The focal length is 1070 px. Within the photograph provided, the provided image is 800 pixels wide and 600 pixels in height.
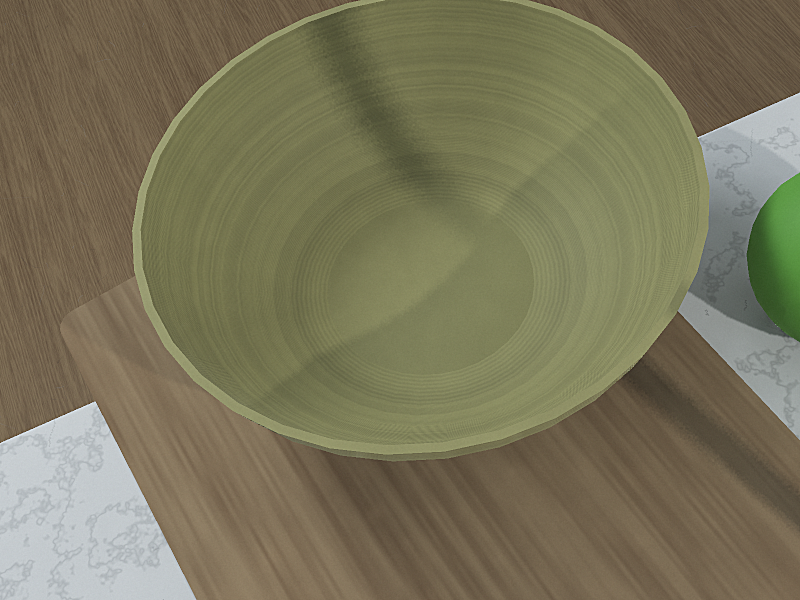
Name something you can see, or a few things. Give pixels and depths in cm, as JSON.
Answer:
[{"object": "bowl", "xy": [421, 225], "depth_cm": 42.9}]

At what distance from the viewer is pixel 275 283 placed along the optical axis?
41.4 centimetres

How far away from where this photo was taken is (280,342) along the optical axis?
397 mm

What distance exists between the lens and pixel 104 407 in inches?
15.99

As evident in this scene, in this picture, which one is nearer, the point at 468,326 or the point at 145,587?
the point at 145,587

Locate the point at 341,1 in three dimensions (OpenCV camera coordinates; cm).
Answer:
(-7.8, -39.6, 141.9)

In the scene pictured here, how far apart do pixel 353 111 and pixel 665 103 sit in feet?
0.421

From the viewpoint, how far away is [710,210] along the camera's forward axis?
0.421m

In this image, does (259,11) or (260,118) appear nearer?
(260,118)

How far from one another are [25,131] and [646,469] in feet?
3.854

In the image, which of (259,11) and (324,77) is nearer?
(324,77)

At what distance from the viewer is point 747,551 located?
0.347 meters

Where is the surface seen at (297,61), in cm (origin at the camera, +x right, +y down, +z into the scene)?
(-4.0, -9.4, 42.2)

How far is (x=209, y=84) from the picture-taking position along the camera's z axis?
0.403 metres

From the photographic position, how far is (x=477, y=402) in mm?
377

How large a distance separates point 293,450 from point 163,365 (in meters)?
0.066

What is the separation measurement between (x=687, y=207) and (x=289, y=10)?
114.6 centimetres

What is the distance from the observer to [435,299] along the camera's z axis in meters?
0.409
